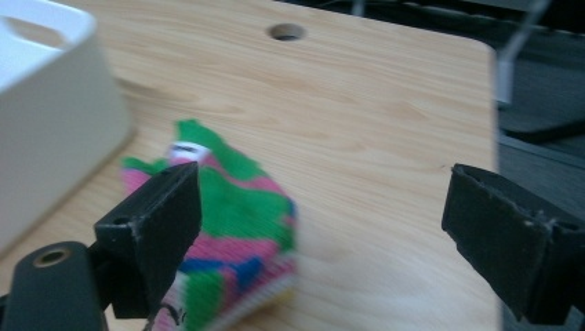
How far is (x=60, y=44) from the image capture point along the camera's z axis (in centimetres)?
24.2

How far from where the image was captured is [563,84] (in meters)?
1.408

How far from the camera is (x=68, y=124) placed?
0.643 feet

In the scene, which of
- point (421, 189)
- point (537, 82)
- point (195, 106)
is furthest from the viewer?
point (537, 82)

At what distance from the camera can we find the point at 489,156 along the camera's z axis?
25.7 centimetres

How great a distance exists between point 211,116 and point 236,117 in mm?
23

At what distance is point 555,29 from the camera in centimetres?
171.3

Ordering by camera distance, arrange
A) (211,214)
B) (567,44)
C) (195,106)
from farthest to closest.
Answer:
(567,44)
(195,106)
(211,214)

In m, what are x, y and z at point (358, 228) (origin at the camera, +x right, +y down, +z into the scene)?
(0.046, 0.044, 0.210)

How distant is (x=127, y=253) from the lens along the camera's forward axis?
0.202 ft

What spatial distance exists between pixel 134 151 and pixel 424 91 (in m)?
0.287

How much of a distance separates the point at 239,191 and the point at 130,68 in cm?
24.0

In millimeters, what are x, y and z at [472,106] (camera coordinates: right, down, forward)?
(182, -59, 301)

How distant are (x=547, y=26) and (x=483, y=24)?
35.0 cm

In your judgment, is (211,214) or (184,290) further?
(211,214)

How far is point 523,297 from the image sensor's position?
6.4 cm

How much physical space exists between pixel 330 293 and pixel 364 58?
10.84 inches

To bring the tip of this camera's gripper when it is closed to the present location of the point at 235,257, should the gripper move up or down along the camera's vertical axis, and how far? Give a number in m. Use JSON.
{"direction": "down", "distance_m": 0.037}

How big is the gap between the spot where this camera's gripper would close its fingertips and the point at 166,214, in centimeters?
5.7

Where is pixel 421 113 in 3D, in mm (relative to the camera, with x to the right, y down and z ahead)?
(127, -50, 292)

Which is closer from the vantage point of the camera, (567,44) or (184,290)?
(184,290)

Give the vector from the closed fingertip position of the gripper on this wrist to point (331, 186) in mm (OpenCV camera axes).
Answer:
(22, 10, 120)

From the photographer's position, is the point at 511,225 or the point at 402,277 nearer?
the point at 511,225

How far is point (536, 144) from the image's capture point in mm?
1143

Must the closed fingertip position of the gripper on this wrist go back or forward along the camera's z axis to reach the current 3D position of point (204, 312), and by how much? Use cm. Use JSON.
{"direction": "forward", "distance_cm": 2.5}

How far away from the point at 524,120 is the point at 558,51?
736 millimetres

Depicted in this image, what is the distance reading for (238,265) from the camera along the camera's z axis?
5.51 inches
